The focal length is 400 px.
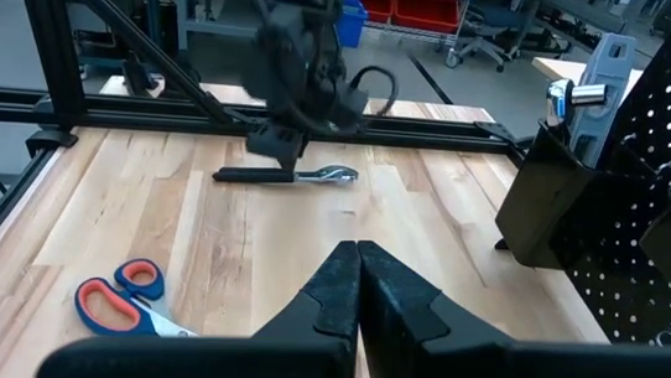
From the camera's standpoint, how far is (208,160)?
57.4cm

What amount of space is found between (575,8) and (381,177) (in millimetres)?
3793

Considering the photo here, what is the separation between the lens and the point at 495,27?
145.03 inches

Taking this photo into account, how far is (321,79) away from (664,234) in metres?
0.323

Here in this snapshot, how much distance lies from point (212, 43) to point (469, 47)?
7.491 ft

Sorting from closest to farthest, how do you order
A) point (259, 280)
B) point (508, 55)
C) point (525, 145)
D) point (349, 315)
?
point (349, 315)
point (259, 280)
point (525, 145)
point (508, 55)

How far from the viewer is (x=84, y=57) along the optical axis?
6.748 ft

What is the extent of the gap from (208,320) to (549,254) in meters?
0.363

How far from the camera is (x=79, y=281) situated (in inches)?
14.96

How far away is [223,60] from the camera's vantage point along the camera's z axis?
9.094ft

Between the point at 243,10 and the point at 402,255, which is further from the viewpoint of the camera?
the point at 243,10

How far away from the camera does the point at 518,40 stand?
3.809 m

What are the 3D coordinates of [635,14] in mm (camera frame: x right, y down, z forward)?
(2667, -1554, 3634)

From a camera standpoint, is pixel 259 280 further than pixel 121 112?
No

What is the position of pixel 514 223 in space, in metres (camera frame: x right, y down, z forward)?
(0.203, 0.040, 0.465)

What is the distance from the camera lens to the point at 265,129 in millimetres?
442

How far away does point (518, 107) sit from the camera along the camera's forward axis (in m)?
3.111

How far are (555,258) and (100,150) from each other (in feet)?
1.955

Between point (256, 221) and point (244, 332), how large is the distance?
0.503ft

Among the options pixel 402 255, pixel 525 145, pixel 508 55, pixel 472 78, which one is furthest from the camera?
pixel 508 55

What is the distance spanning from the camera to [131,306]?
1.178 feet

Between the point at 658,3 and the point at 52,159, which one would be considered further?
the point at 658,3

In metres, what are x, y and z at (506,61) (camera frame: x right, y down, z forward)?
(1.653, -1.233, 3.916)
